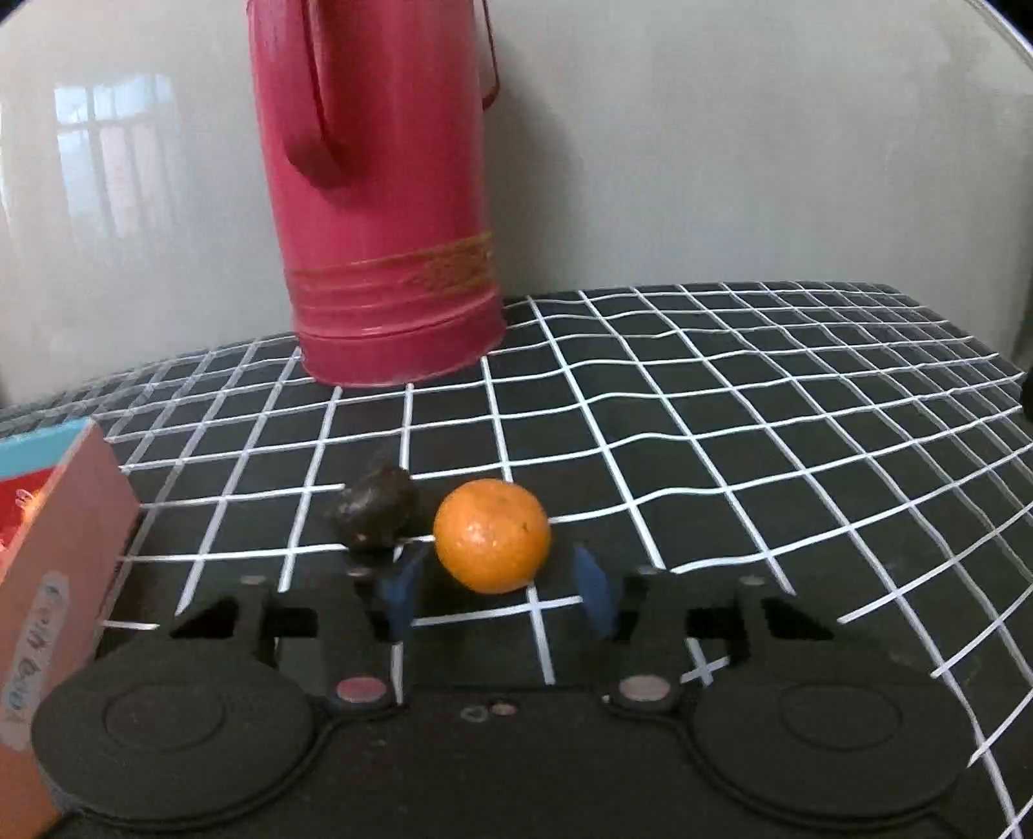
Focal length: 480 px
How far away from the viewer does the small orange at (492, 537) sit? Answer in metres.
From the lens, the small orange at (492, 537) is about 0.142 metres away.

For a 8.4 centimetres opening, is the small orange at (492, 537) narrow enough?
yes

